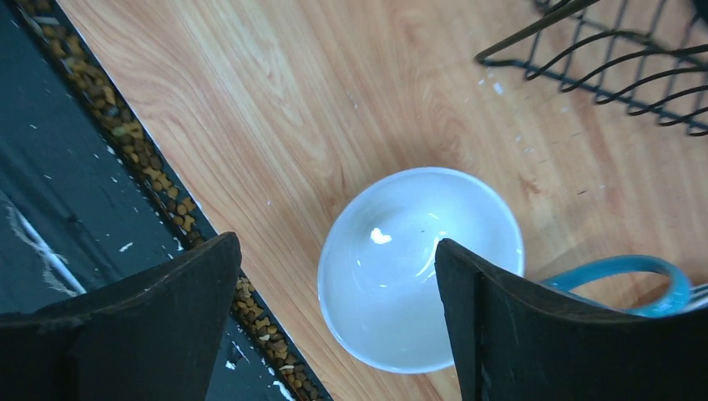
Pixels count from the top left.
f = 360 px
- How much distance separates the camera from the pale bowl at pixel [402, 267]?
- I'd say 0.244 m.
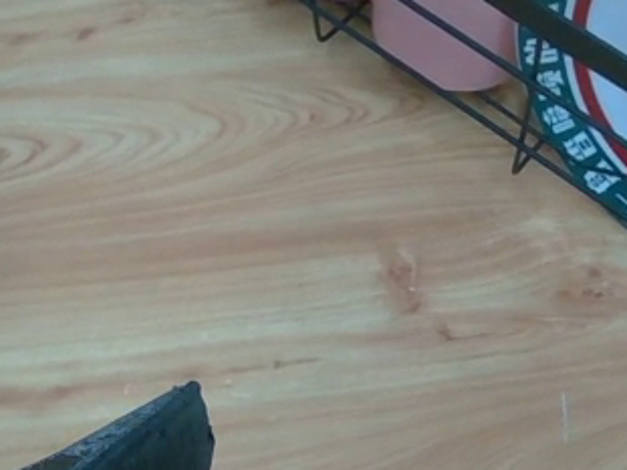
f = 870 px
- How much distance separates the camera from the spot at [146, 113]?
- I'd say 0.455 m.
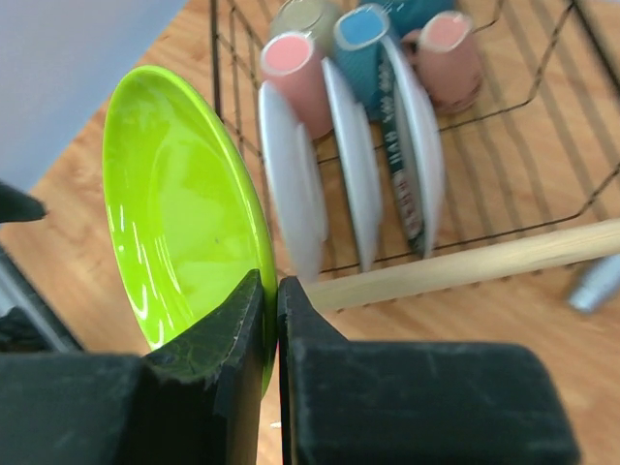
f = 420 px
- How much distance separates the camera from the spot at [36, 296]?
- I'd say 0.579 m.
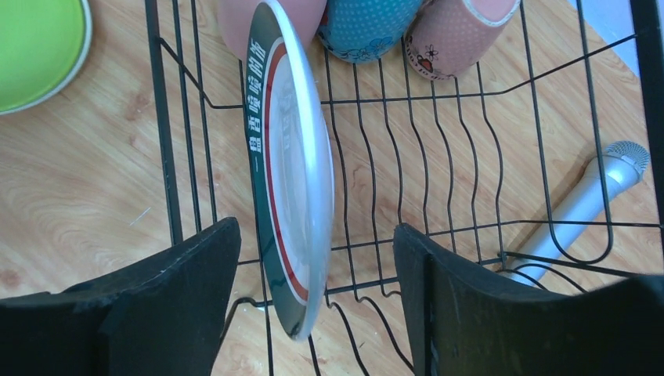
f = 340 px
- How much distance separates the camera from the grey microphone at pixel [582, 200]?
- I'd say 0.357 m.
